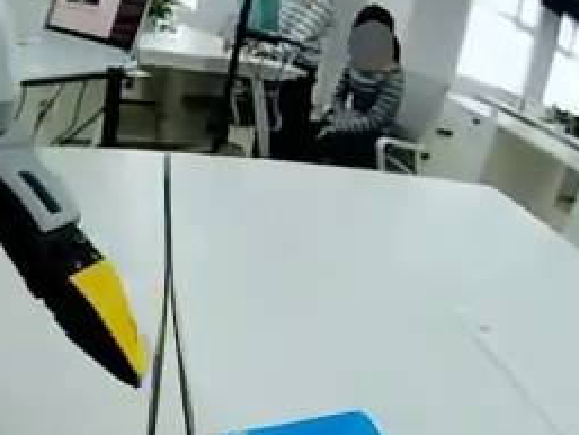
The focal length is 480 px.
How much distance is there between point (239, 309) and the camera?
436 millimetres

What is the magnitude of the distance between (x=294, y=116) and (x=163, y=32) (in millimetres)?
1120

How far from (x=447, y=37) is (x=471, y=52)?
992 mm

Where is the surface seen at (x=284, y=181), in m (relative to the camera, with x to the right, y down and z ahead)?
(-0.007, -0.059, 0.790)

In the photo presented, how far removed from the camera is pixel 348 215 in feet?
2.383

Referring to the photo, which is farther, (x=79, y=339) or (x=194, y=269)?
(x=194, y=269)

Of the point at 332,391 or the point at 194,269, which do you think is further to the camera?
the point at 194,269

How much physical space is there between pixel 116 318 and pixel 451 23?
470.3 cm

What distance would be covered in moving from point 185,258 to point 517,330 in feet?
1.374

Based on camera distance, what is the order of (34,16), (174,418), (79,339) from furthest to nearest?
(34,16) > (174,418) > (79,339)

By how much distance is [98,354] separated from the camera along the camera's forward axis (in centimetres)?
16.4

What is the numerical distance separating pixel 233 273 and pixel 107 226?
0.505 ft

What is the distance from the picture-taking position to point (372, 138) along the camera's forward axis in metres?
2.287

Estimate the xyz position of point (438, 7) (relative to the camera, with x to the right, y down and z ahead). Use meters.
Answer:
(1.473, -1.913, 4.005)

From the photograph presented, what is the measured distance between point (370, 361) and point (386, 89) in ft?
6.586

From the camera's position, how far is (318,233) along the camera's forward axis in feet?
2.097

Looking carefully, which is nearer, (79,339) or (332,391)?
(79,339)

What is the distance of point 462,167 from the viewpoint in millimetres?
3320

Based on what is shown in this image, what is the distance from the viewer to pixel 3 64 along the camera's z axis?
0.521ft

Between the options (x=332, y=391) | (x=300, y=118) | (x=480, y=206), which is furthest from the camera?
(x=300, y=118)

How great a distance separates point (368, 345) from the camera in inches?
17.39

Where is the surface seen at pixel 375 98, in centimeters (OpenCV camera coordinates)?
(43.7, -57.9, 227.7)

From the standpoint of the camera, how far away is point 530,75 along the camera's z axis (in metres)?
5.534
